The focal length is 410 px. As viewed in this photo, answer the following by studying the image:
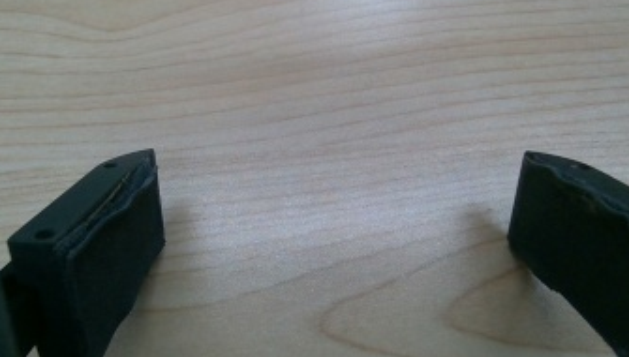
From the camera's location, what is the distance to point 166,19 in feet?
0.45

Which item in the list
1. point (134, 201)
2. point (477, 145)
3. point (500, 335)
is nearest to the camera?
point (134, 201)

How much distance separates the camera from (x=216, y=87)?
0.413 ft

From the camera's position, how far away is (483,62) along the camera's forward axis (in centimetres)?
13.5

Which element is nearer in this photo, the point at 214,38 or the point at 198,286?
the point at 198,286

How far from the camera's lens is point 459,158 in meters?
0.12

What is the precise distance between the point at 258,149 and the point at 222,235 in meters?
0.03

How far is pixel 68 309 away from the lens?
0.06 metres

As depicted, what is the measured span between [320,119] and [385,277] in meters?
0.05

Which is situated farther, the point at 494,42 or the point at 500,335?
the point at 494,42

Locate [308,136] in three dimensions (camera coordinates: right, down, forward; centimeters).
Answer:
(-0.2, -1.3, 12.1)

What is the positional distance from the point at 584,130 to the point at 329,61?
0.08 m

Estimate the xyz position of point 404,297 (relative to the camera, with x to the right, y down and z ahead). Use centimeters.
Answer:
(2.2, 3.0, 10.4)

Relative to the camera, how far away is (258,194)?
11.3 cm

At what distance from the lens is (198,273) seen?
0.10m

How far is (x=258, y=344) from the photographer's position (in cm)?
9.7

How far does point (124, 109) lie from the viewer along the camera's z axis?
4.76 inches

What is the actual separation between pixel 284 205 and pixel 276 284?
0.069 ft

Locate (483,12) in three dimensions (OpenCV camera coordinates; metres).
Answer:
(0.060, -0.059, 0.145)

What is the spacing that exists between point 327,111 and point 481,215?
53 mm

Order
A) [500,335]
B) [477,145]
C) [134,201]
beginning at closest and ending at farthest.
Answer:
[134,201]
[500,335]
[477,145]

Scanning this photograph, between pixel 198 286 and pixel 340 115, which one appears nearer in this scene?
pixel 198 286

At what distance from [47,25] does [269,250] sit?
112mm
